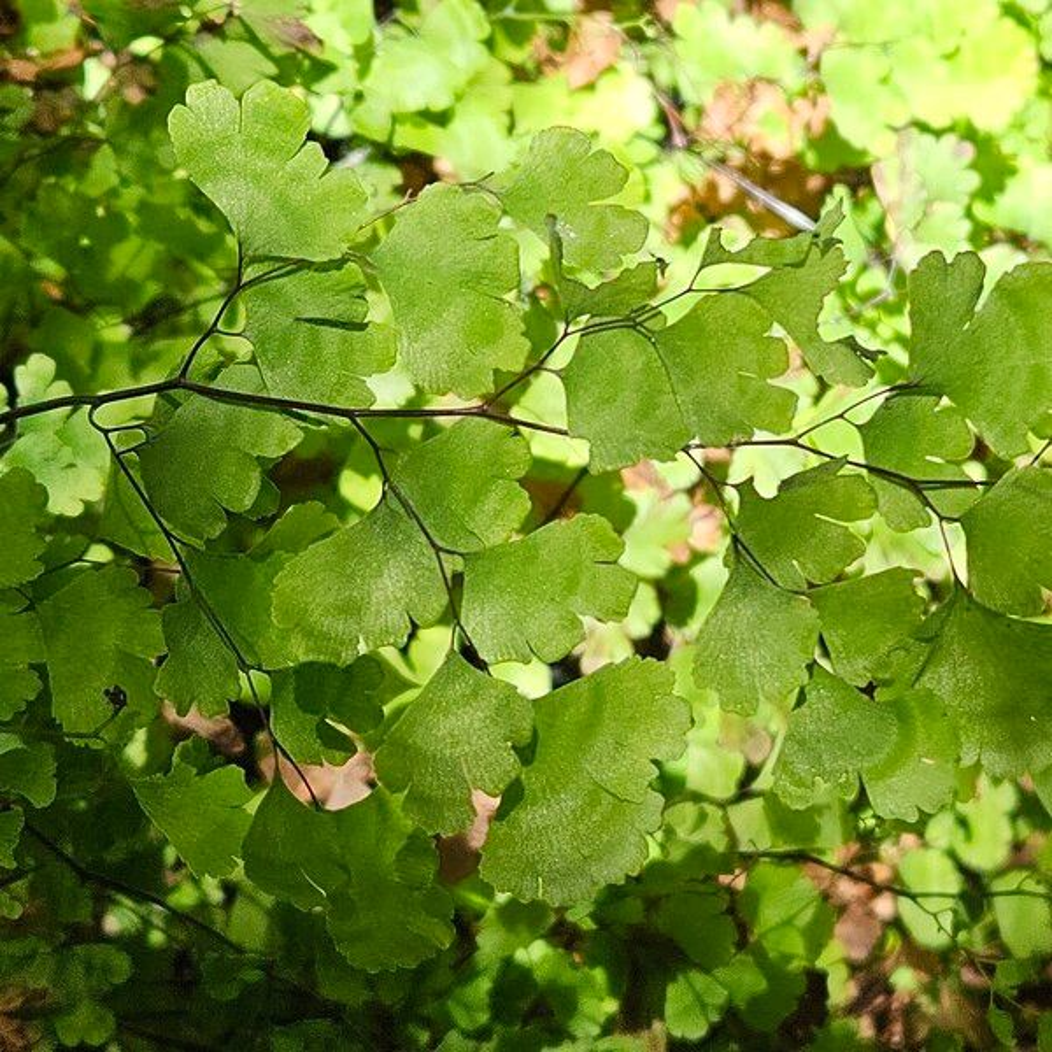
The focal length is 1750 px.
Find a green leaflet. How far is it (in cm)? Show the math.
Location: (588, 786)
Edge pixels: (526, 898), (654, 663)
Span in pixels = √((654 - 526)² + (898 - 663)²) = 268 px
Actual span ≈ 2.2 cm
Distance = focal length · actual span / span in pixels = 1750 · 2.2 / 268 = 14.4 cm
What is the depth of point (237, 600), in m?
0.155
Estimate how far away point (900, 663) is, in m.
0.152
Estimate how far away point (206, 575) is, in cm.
15.5
